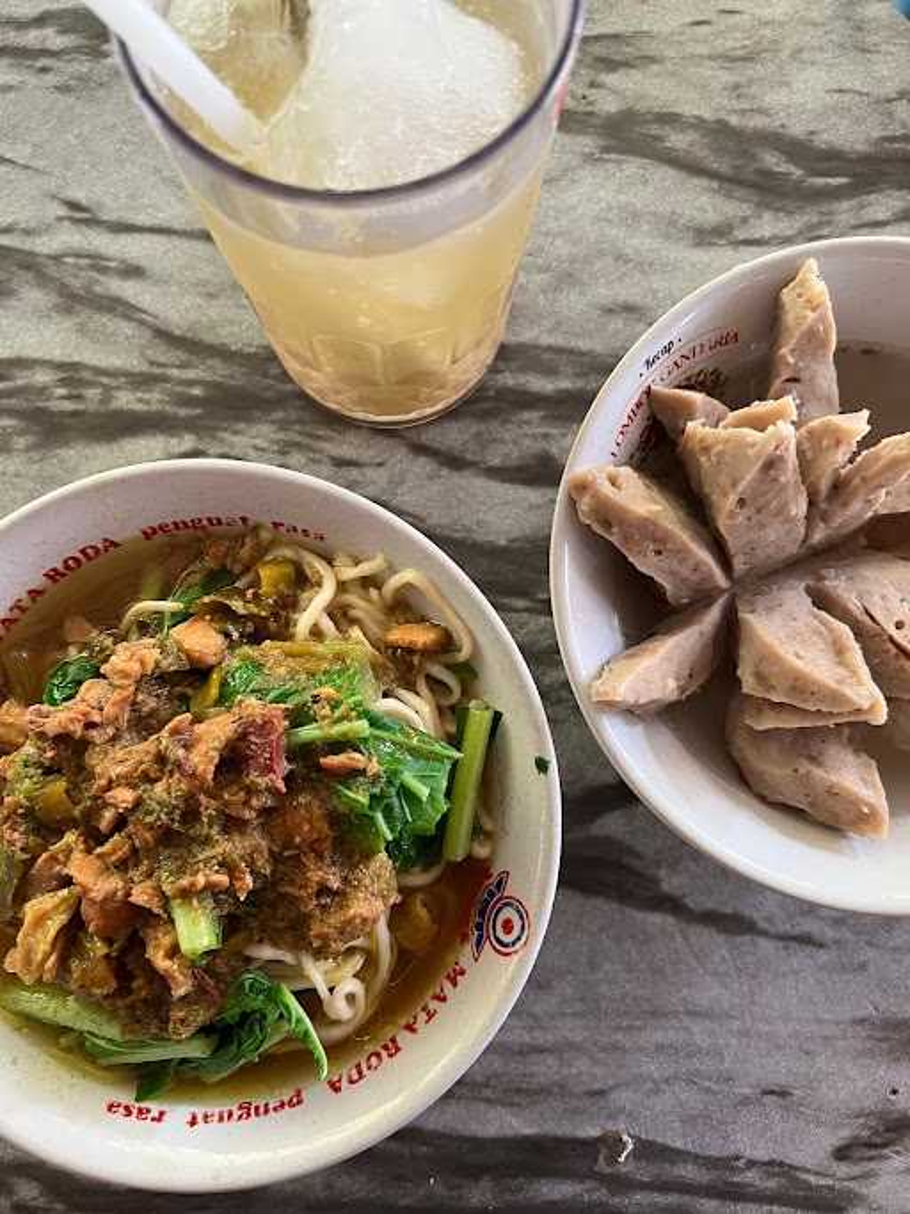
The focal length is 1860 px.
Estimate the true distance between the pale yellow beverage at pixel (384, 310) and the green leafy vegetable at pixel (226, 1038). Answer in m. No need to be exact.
0.17 m

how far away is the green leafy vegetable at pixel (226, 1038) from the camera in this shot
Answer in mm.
436 mm

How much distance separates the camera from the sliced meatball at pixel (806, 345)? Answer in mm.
439 mm

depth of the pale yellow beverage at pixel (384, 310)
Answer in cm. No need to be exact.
43 cm

